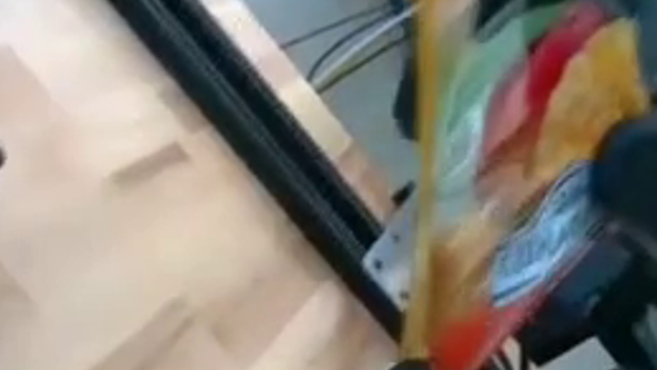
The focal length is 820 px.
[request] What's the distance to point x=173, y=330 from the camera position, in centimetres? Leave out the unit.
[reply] 43.6
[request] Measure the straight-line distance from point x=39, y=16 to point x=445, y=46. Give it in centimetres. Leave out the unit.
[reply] 46.0
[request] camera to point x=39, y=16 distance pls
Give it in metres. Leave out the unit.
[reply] 0.520
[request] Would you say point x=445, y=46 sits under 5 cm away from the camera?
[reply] no
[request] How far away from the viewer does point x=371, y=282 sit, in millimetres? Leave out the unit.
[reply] 591
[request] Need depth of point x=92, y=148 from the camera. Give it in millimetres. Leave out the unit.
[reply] 480
